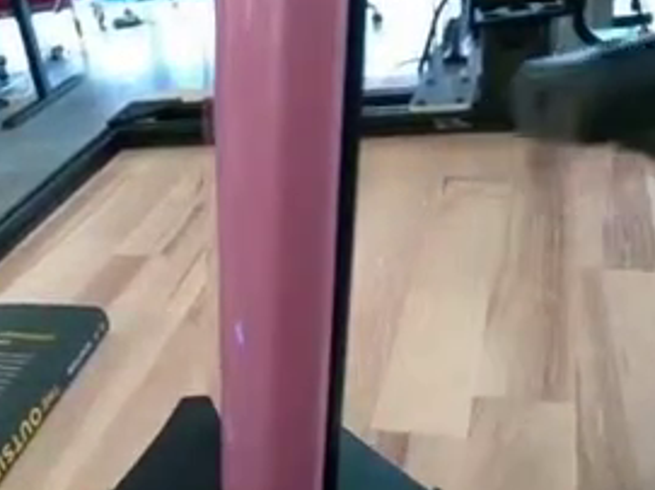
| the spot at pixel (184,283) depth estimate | 20.1 in |
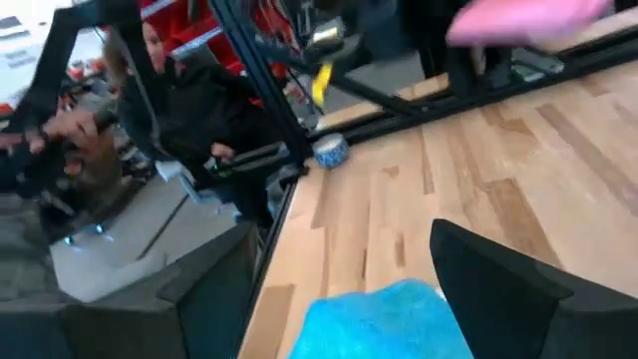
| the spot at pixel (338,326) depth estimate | 10.0 in |
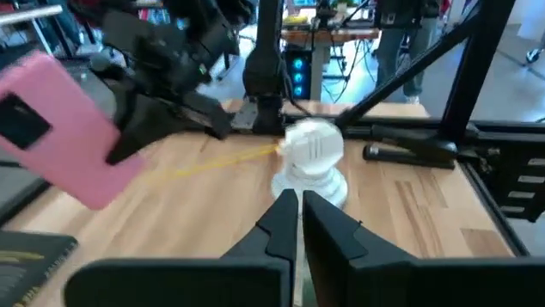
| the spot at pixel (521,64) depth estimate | 123.8 in |
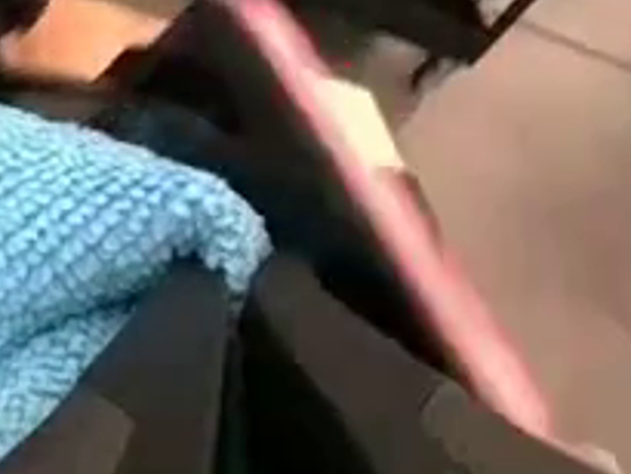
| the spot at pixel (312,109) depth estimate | 5.0 in |
